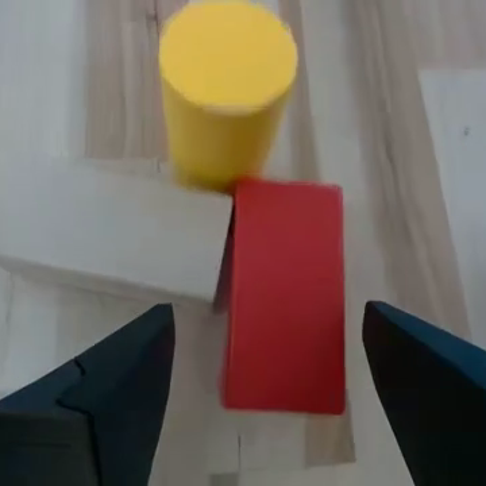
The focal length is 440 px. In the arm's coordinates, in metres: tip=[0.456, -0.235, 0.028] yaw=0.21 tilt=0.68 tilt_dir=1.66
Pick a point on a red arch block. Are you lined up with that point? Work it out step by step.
Red arch block: pixel (285, 294)
Going straight down, the gripper lands at: (269, 323)
Gap right in the picture ≈ 0.003 m
Gap up in the picture ≈ 0.006 m
Picture right, in the arm's axes = (cos(yaw), sin(yaw)) = (cos(0.21), sin(0.21)) = (0.978, 0.208)
Picture up, in the arm's axes = (-sin(yaw), cos(yaw)) = (-0.208, 0.978)
Move = gap right × picture right + gap up × picture up = 0.003 × (0.978, 0.208) + 0.006 × (-0.208, 0.978) = (0.002, 0.006) m
Goal = tip + move = (0.456, -0.235) + (0.002, 0.006) = (0.458, -0.229) m
Distance to move = √(0.002² + 0.006²) = 0.006 m
Lined up (within 0.02 m)? 0.006 < 0.02, so yes
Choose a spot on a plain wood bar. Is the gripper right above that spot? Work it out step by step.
Plain wood bar: pixel (105, 243)
Going straight down, the gripper lands at: (269, 323)
Gap right in the picture ≈ -0.042 m
Gap up in the picture ≈ 0.019 m
Picture right, in the arm's axes = (cos(yaw), sin(yaw)) = (cos(0.21), sin(0.21)) = (0.978, 0.208)
Picture up, in the arm's axes = (-sin(yaw), cos(yaw)) = (-0.208, 0.978)
Move = gap right × picture right + gap up × picture up = -0.042 × (0.978, 0.208) + 0.019 × (-0.208, 0.978) = (-0.045, 0.010) m
Goal = tip + move = (0.456, -0.235) + (-0.045, 0.010) = (0.411, -0.225) m
Distance to move = √((-0.045)² + 0.010²) = 0.046 m
Lined up (within 0.02 m)? 0.046 ≥ 0.02, so no
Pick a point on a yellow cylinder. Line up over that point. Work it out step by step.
Yellow cylinder: pixel (227, 89)
Going straight down, the gripper lands at: (269, 323)
Gap right in the picture ≈ -0.013 m
Gap up in the picture ≈ 0.043 m
Picture right, in the arm's axes = (cos(yaw), sin(yaw)) = (cos(0.21), sin(0.21)) = (0.978, 0.208)
Picture up, in the arm's axes = (-sin(yaw), cos(yaw)) = (-0.208, 0.978)
Move = gap right × picture right + gap up × picture up = -0.013 × (0.978, 0.208) + 0.043 × (-0.208, 0.978) = (-0.022, 0.039) m
Goal = tip + move = (0.456, -0.235) + (-0.022, 0.039) = (0.434, -0.196) m
Distance to move = √((-0.022)² + 0.039²) = 0.045 m
Already lined up (within 0.02 m)? 0.045 ≥ 0.02, so no
